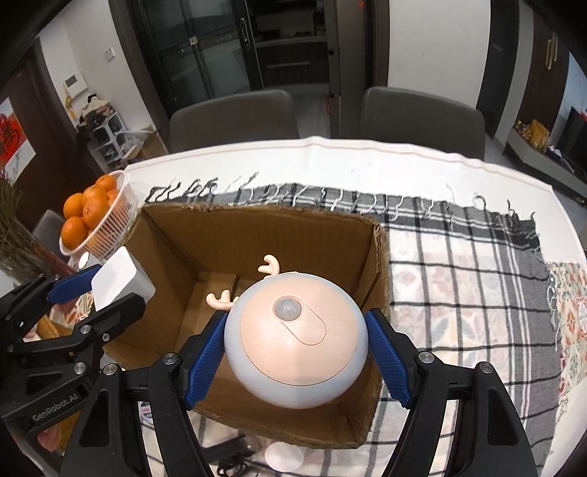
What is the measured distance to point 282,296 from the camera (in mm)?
98

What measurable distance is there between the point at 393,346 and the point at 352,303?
0.032m

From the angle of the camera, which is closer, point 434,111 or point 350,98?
point 434,111

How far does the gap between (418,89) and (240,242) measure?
132.1cm

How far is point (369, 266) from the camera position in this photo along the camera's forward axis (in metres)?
0.171

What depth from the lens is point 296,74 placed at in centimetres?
247.1

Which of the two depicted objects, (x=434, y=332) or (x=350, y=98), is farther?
(x=350, y=98)

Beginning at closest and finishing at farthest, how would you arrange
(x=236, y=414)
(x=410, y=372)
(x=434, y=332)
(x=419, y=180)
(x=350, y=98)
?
(x=410, y=372) → (x=236, y=414) → (x=434, y=332) → (x=419, y=180) → (x=350, y=98)

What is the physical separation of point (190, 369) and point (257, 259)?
0.570 ft

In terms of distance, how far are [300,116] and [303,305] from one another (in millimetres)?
2346

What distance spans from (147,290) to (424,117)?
0.629 m

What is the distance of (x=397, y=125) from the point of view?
46.7 cm

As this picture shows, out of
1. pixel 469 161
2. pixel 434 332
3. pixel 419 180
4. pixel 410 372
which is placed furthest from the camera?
pixel 469 161

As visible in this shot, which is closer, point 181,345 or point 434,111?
point 181,345

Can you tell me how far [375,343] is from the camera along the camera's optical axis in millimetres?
91

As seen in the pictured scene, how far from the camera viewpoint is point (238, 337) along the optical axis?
0.088m

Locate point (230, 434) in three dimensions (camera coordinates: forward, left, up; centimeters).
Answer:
(18.6, 7.7, -23.1)

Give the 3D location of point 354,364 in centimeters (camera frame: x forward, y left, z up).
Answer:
(8.5, -2.6, -5.4)

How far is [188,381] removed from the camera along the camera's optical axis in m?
0.061

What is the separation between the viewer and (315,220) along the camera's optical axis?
16.4cm

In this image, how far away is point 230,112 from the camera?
0.495 m

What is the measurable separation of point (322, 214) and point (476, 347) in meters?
0.275

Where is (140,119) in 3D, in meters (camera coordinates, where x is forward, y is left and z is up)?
(1.240, 1.147, 0.920)
